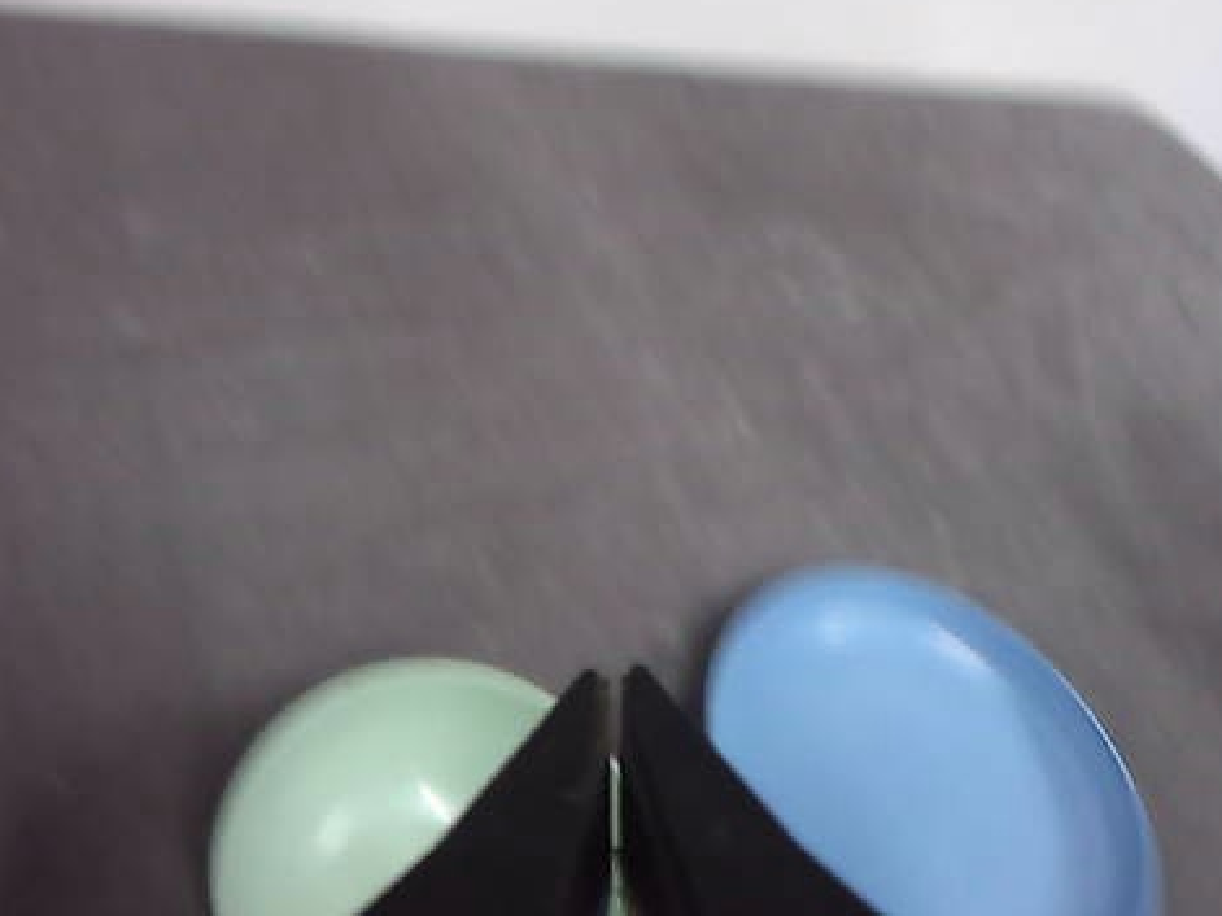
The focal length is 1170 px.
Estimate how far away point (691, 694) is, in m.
0.50
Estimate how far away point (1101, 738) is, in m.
0.53
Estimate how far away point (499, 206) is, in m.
0.70
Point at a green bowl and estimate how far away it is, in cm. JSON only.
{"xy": [369, 823], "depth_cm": 40.5}
